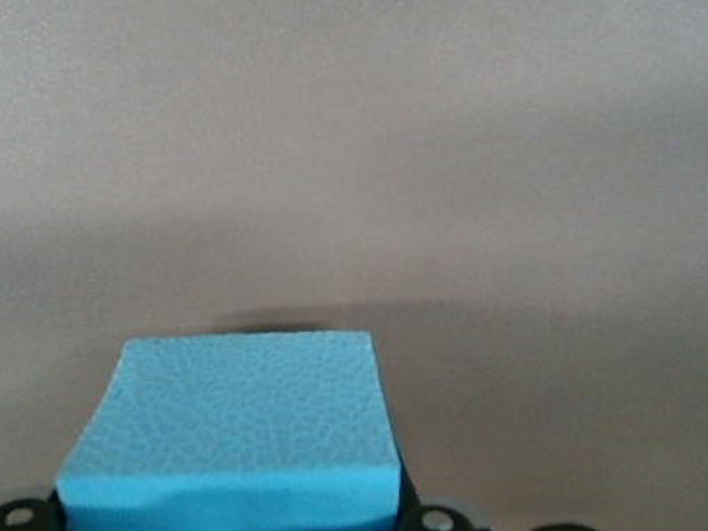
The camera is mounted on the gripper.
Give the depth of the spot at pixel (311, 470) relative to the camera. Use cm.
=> That's 11.3cm.
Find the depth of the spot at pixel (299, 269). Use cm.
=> Roughly 19.5cm.
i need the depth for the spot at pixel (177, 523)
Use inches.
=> Depth: 4.4in.
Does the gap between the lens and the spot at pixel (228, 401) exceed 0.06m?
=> Yes
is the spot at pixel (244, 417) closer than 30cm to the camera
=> Yes
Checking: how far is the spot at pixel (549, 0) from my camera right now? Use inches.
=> 7.2in, roughly.
